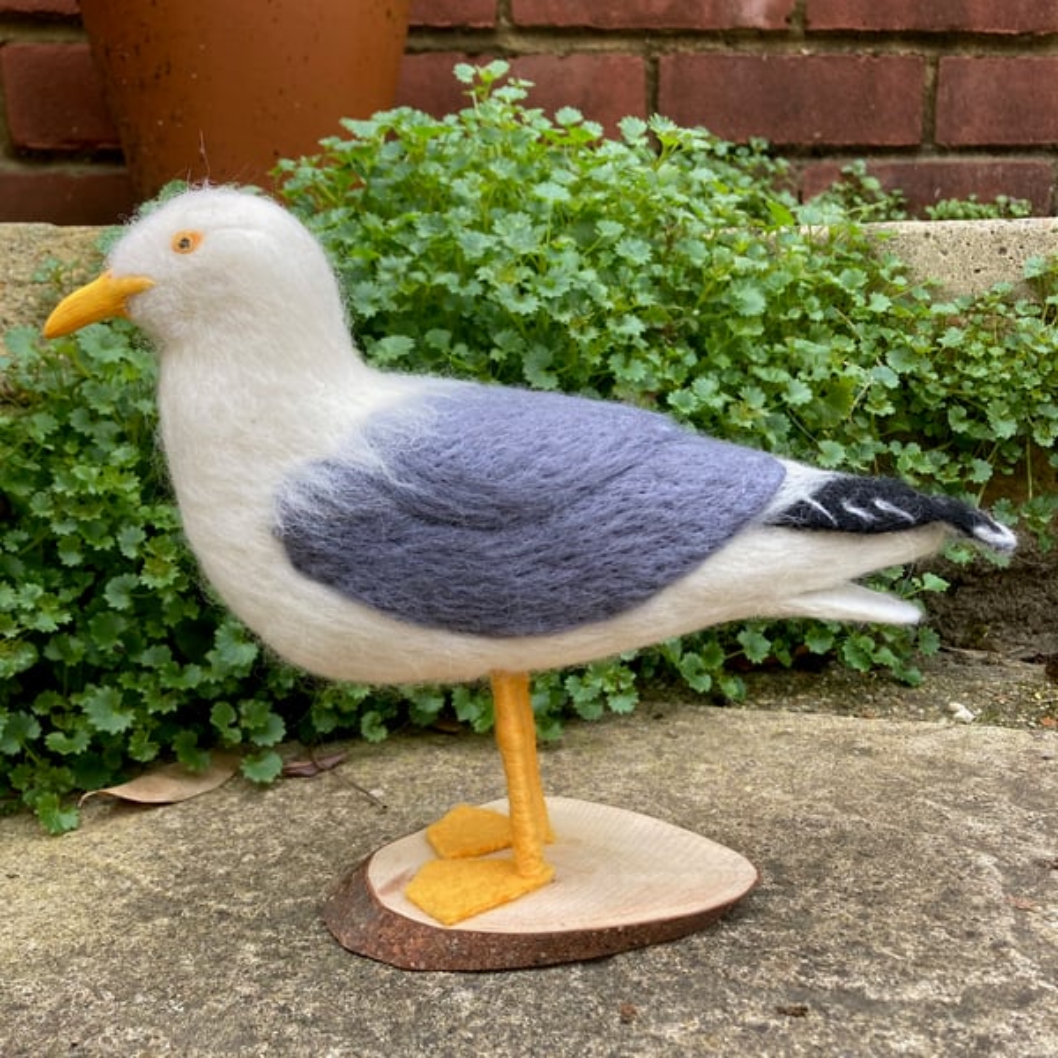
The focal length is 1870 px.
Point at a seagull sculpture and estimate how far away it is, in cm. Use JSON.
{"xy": [461, 506], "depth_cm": 68.0}
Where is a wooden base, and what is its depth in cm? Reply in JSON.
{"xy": [556, 917], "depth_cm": 72.3}
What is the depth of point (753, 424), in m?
0.986
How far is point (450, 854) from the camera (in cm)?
77.3
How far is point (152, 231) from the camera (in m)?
0.695
